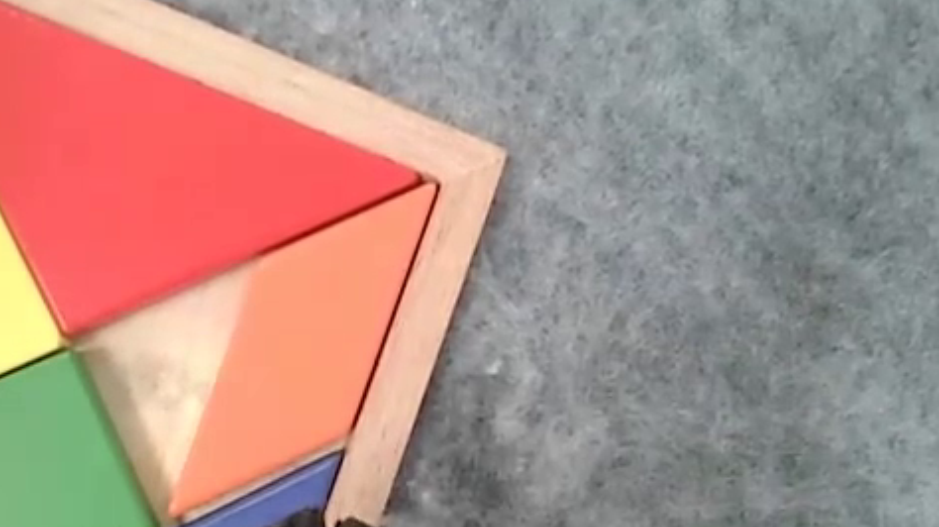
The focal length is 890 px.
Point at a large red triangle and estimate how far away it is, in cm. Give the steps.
Location: (119, 161)
Opposite edges: (54, 315), (156, 65)
Size in the image = √((156 − 54)² + (315 − 65)²) = 270 px
Actual size ≈ 4.6 cm
Distance = focal length × actual size / size in the image = 890 × 4.6 / 270 = 15.2 cm
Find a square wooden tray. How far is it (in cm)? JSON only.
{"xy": [415, 319], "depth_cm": 16.2}
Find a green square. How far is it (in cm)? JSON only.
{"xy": [8, 488], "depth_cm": 15.0}
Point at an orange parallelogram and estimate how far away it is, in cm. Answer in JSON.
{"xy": [298, 361], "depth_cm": 15.9}
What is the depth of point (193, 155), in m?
0.155
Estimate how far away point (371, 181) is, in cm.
16.0
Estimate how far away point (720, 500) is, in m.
0.179
